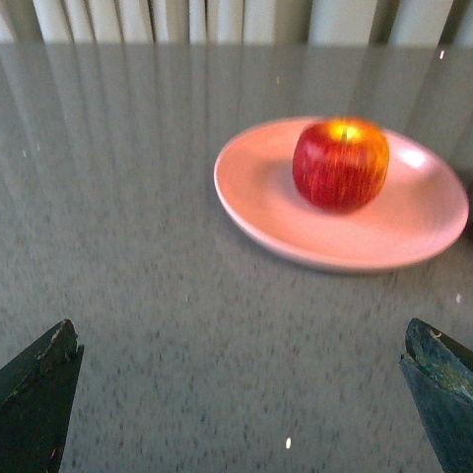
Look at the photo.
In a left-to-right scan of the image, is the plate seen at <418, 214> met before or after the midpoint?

after

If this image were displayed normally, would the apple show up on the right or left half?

right

